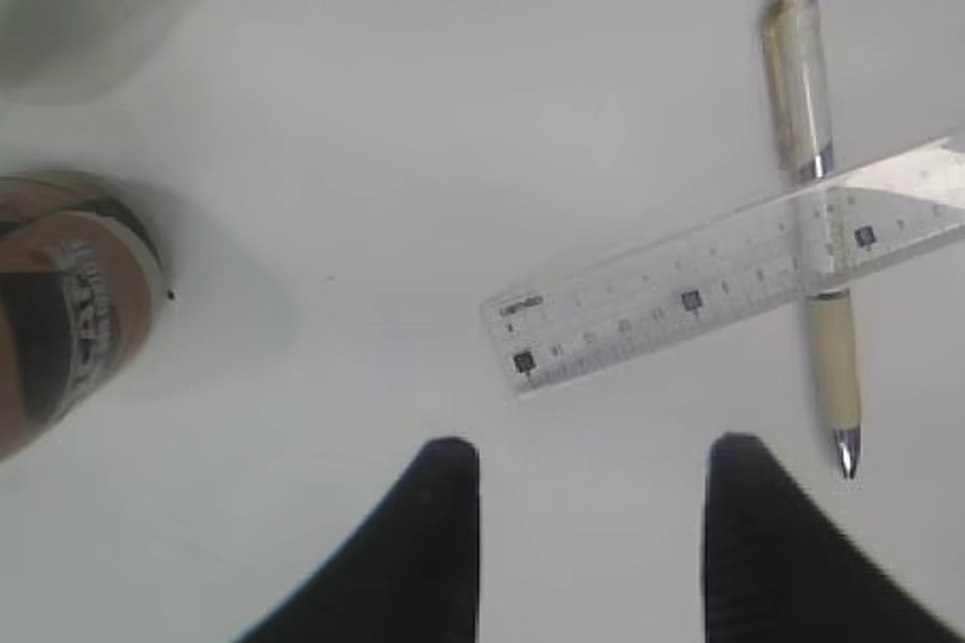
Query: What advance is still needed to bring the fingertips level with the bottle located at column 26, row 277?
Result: Counting only the direction the gripper points, the bottle located at column 26, row 277 is ahead of the jaw tips by 3.3 inches.
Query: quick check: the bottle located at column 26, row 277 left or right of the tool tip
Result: The lateral correction needed for the bottle located at column 26, row 277 is to the left.
